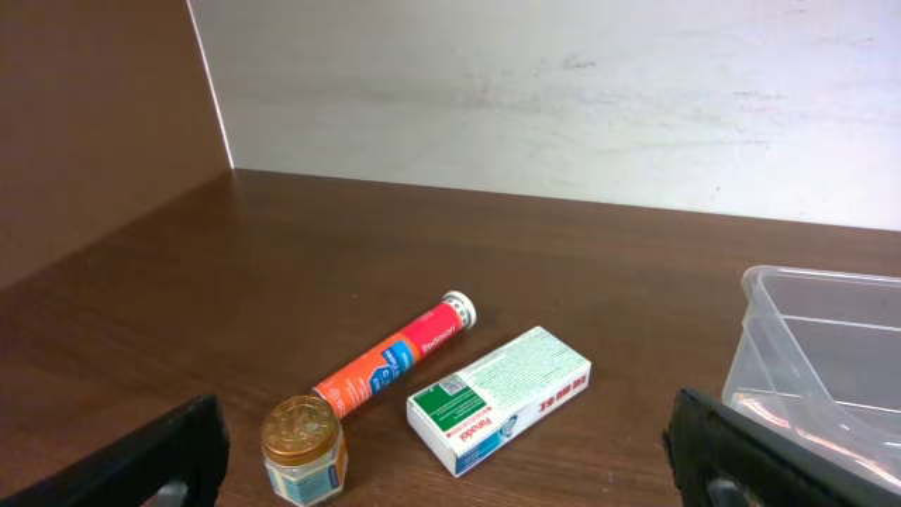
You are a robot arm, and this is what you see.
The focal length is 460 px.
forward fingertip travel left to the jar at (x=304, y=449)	92 mm
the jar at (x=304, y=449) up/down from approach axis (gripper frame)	117 mm down
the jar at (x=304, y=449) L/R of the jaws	left
